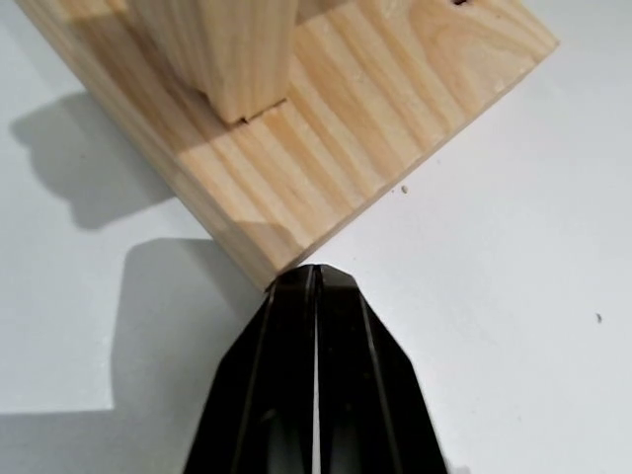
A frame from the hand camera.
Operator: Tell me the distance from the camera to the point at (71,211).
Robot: 9.3cm.
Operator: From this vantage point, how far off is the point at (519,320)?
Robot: 10.8cm.
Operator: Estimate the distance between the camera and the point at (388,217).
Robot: 11.0cm.
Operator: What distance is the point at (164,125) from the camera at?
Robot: 8.8cm.
